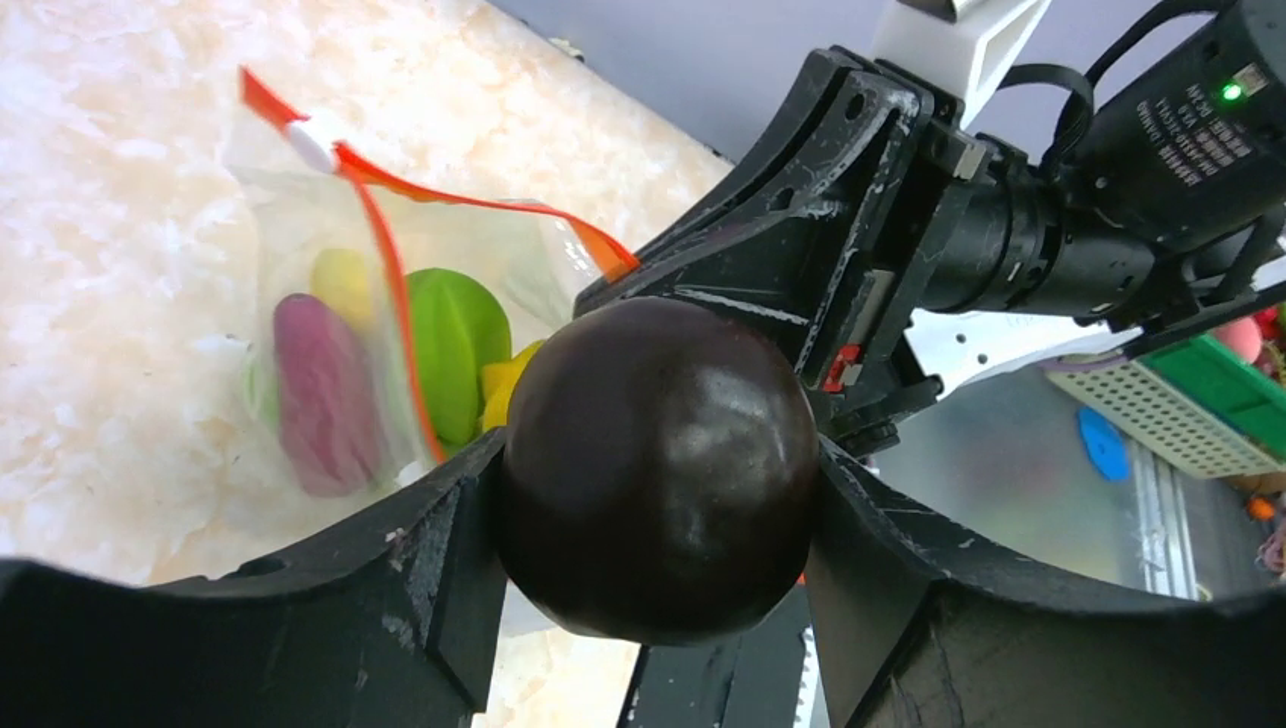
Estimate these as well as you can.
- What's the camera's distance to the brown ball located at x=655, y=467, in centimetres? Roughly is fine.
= 10
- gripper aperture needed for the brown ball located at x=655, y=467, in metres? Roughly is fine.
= 0.05
